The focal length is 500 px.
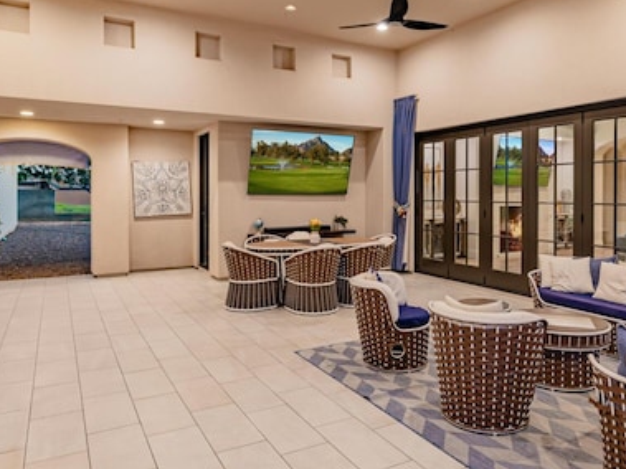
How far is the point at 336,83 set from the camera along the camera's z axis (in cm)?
860

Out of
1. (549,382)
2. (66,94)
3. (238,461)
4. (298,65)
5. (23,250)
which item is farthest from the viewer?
(23,250)

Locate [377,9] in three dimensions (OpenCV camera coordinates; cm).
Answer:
(96, -332, 702)

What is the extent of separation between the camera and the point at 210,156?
8.77 meters

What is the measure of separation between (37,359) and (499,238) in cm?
602

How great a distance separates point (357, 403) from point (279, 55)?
6365 millimetres

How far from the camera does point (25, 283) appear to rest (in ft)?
28.4

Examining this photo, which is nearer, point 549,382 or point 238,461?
point 238,461

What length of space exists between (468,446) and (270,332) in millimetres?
2876

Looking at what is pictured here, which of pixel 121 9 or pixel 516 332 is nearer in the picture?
pixel 516 332

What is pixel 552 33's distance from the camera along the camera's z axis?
6.13 metres

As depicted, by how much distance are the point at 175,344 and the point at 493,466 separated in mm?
3383

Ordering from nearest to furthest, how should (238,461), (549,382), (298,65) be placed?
(238,461) < (549,382) < (298,65)

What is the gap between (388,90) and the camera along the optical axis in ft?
29.9

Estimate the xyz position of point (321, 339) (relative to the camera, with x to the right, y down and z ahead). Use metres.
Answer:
(0.10, 1.07, 5.20)

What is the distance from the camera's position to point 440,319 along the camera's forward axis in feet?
10.4

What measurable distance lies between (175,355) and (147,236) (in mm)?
5348

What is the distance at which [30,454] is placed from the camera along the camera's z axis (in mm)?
3100

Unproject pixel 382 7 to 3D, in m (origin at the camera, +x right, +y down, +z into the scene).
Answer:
(1.02, -3.32, 6.95)

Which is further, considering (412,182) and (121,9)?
(412,182)

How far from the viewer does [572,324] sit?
12.2 feet

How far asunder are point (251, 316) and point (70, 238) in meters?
11.4

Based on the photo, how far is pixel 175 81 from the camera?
24.2 ft
